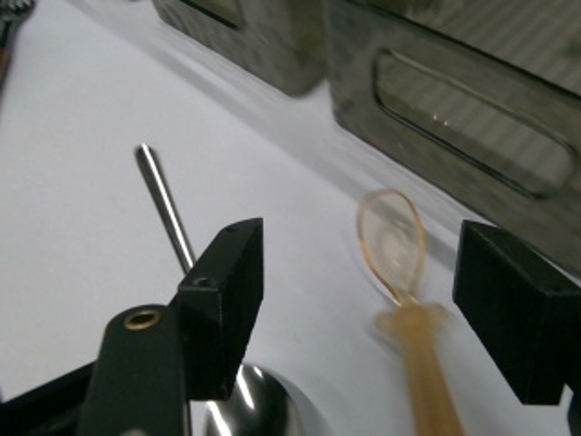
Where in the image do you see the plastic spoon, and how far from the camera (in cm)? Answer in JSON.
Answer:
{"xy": [403, 293], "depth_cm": 16.1}

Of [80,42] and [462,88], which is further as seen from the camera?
[80,42]

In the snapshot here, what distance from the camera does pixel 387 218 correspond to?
0.590ft

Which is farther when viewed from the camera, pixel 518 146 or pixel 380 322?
pixel 518 146

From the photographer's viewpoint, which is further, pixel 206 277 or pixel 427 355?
pixel 427 355

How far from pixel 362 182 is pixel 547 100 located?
3.65 inches

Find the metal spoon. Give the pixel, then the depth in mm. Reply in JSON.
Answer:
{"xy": [251, 407], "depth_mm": 135}

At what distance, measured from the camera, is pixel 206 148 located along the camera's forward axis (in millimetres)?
222

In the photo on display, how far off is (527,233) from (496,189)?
2.4cm

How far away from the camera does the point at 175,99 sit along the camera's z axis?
24.8 centimetres

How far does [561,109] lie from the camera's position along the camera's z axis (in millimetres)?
110

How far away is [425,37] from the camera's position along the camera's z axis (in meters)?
0.130

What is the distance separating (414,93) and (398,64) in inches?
2.87

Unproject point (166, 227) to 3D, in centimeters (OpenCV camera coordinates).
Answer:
(-6.1, 0.5, 19.9)

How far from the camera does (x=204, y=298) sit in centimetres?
7.1

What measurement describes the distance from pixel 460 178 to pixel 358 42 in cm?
7.2

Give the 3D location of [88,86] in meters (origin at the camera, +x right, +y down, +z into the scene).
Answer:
(-0.133, -0.087, 0.270)

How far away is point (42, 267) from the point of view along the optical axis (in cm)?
20.1

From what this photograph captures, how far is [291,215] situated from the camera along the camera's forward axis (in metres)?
0.190
